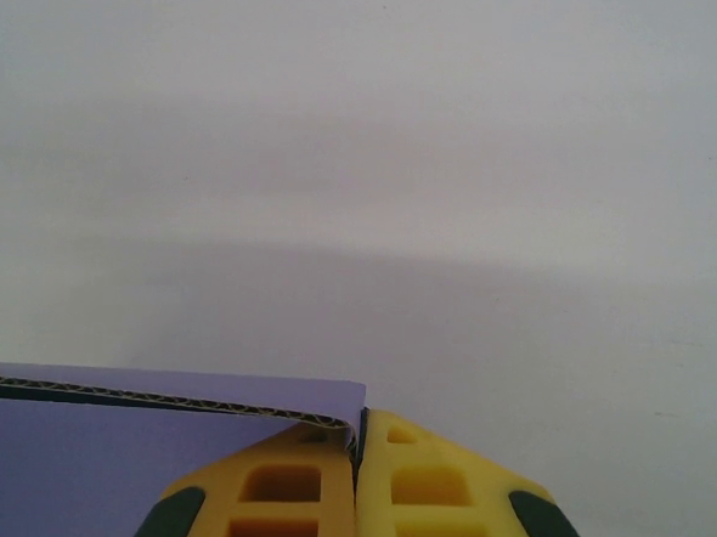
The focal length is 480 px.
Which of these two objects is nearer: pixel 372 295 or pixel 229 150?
pixel 372 295

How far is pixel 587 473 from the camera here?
0.603 ft

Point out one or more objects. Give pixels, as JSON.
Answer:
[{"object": "box", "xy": [89, 461]}]

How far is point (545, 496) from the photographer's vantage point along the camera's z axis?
6.5 cm

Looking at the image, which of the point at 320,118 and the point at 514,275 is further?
the point at 320,118

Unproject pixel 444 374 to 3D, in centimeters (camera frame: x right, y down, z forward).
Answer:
(3.8, 4.7, 21.1)

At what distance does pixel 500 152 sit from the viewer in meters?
0.268

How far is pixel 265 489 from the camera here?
74 millimetres

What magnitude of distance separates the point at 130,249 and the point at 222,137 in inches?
3.66

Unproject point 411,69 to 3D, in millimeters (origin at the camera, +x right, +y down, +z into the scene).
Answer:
(35, -132, 314)

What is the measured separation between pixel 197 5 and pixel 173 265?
25.8 centimetres

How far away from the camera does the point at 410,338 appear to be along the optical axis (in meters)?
0.222

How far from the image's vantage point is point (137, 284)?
26.0cm

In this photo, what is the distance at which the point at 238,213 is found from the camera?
27.4 centimetres

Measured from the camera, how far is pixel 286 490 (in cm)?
7.5

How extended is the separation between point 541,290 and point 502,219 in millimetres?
44

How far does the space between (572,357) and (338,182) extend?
0.154 m

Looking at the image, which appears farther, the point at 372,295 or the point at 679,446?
the point at 372,295
